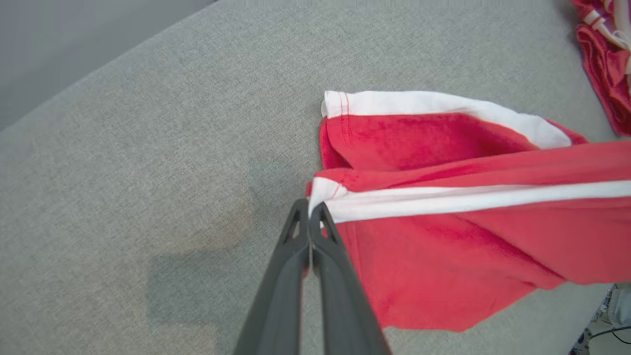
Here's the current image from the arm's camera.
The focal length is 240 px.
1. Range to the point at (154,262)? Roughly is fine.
0.16m
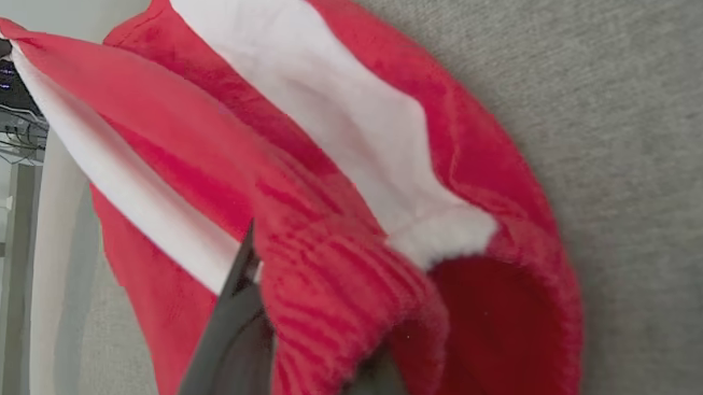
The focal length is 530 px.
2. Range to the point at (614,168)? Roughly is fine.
0.13m
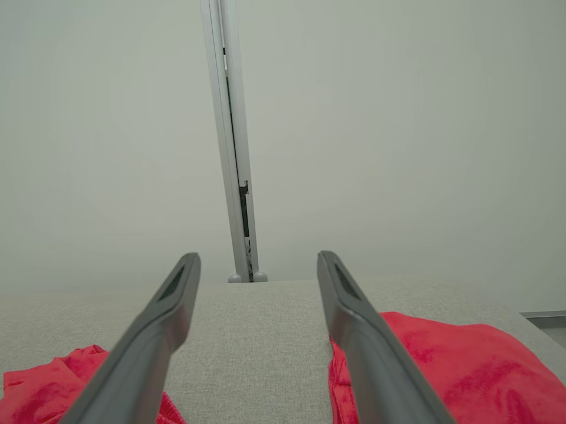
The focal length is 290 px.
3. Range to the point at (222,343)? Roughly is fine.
0.34m
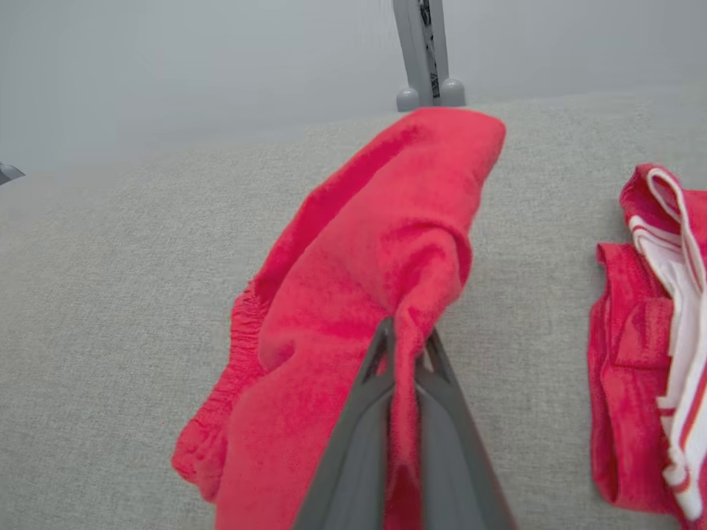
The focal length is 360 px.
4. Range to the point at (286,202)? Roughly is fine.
0.30m
